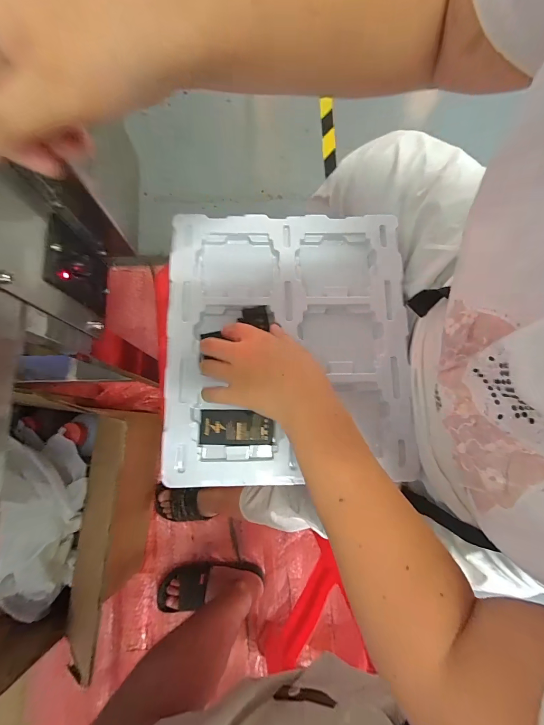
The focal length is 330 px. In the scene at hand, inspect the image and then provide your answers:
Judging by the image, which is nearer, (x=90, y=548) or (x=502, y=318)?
(x=502, y=318)

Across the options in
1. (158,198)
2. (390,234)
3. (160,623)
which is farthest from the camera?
(158,198)

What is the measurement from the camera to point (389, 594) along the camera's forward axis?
19.3cm

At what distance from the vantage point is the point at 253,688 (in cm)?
40.2

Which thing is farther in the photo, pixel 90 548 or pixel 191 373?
pixel 90 548

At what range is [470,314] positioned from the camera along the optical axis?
23.0cm

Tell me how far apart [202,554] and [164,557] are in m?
0.097

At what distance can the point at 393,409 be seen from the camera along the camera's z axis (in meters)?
0.368

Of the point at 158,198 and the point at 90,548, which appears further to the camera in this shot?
the point at 158,198

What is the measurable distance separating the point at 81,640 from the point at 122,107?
2.038 feet

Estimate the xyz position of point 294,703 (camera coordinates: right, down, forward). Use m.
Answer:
(0.025, 0.383, 0.368)

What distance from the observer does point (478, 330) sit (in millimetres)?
222

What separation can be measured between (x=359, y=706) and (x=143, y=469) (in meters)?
0.597

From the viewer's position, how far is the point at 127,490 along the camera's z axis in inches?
28.12

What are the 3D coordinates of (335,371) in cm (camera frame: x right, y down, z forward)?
(7.3, 1.0, 37.7)

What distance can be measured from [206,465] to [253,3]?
1.141ft

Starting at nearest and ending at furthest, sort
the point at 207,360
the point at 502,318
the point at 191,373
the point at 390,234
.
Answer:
1. the point at 502,318
2. the point at 207,360
3. the point at 191,373
4. the point at 390,234

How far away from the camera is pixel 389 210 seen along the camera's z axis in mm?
445

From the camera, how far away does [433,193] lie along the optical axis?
408 mm

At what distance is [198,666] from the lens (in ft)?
1.820

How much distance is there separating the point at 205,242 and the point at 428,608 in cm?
39.6

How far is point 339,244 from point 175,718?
0.633 m

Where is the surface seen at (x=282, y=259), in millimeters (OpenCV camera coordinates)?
(13, -125, 395)
